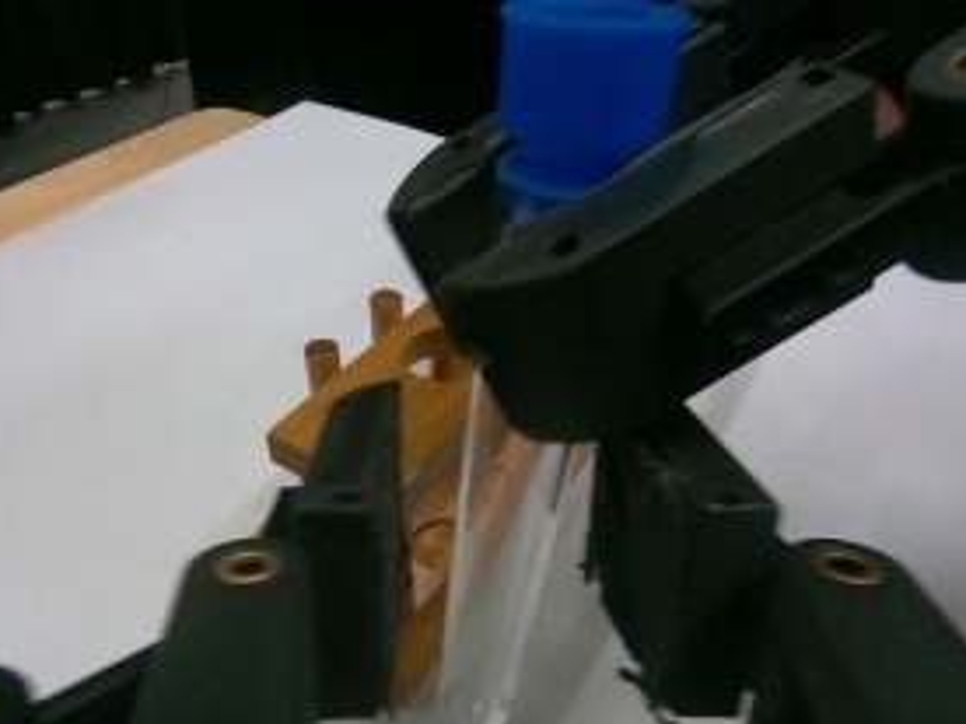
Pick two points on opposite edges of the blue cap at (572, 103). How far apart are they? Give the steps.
Actual size: about 1.7 cm
Edge pixels: (498, 103), (670, 103)
Apparent size = 670 - 498 = 172 px
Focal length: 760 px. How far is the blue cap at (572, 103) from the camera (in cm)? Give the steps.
Depth = focal length * actual size / apparent size = 760 * 1.7 / 172 = 7.5 cm
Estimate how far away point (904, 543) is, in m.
0.252
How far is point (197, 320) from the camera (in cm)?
34.6
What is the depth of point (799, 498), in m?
0.267
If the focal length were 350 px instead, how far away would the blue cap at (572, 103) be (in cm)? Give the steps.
Depth = focal length * actual size / apparent size = 350 * 1.7 / 172 = 3.5 cm
